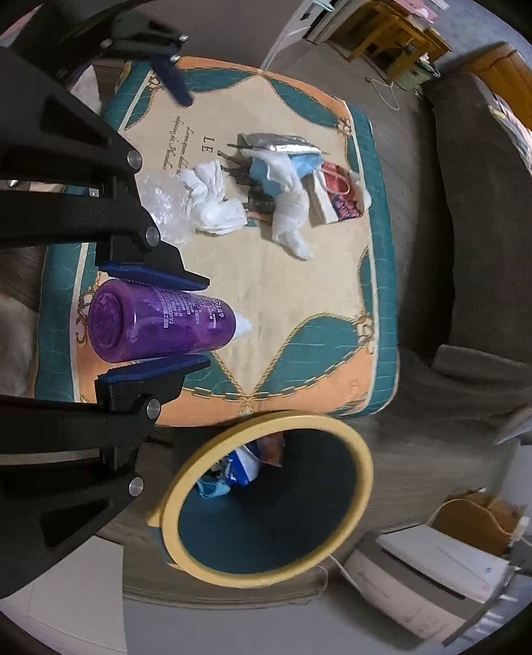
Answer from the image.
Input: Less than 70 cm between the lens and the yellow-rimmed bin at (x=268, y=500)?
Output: Yes
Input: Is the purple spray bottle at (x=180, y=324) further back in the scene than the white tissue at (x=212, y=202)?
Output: No
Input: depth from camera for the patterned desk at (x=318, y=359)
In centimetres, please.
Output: Approx. 27.2 cm
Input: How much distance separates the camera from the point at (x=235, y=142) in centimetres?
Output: Approx. 25.0 cm
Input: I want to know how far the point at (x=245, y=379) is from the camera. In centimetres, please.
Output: Approx. 23.8 cm
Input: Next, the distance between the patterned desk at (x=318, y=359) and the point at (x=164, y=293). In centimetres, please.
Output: Approx. 20.5 cm
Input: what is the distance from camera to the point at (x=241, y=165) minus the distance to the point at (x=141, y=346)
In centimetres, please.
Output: Approx. 16.7 cm
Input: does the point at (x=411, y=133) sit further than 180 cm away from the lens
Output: No
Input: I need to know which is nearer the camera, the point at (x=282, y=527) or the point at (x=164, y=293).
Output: The point at (x=164, y=293)
